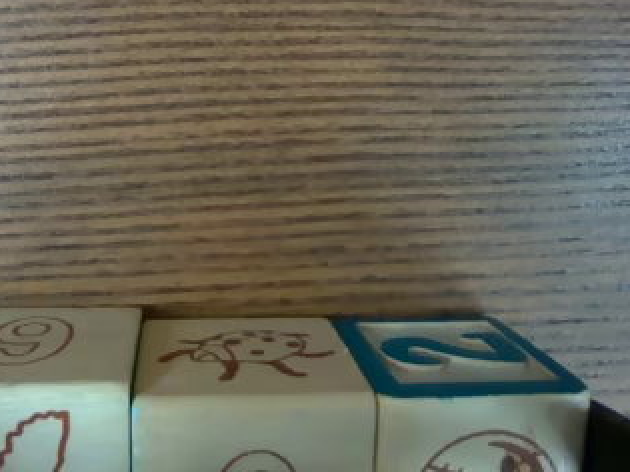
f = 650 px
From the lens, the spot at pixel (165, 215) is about 104 mm away.
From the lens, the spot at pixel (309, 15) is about 102 mm away.
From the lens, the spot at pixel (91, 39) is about 96 mm away.
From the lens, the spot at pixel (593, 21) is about 112 mm away.
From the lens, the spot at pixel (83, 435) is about 76 mm away.
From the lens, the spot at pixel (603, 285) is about 123 mm away.
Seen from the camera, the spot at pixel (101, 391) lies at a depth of 76 mm.
